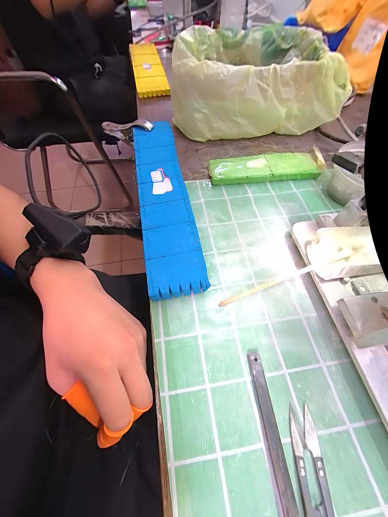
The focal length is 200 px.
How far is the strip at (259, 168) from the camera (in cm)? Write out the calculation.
Endpoints: (209, 174), (321, 166)
Actual span: about 18.4 cm
Span in pixels = sqrt((321 - 209)^2 + (174 - 166)^2) = 112 px
Distance = focal length * actual span / span in pixels = 200 * 18.4 / 112 = 32.9 cm
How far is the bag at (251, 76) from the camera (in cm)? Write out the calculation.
Endpoints: (170, 85), (350, 79)
Actual span: about 33.5 cm
Span in pixels = sqrt((350 - 170)^2 + (85 - 79)^2) = 180 px
Distance = focal length * actual span / span in pixels = 200 * 33.5 / 180 = 37.2 cm
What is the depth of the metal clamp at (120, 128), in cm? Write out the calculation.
Endpoints: (103, 129), (154, 126)
Actual span: about 9.9 cm
Span in pixels = sqrt((154 - 103)^2 + (129 - 126)^2) = 51 px
Distance = focal length * actual span / span in pixels = 200 * 9.9 / 51 = 38.8 cm
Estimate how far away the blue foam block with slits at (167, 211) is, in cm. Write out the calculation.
Endpoints: (155, 121), (186, 295)
Actual span: about 26.0 cm
Span in pixels = sqrt((186 - 155)^2 + (295 - 121)^2) = 177 px
Distance = focal length * actual span / span in pixels = 200 * 26.0 / 177 = 29.4 cm
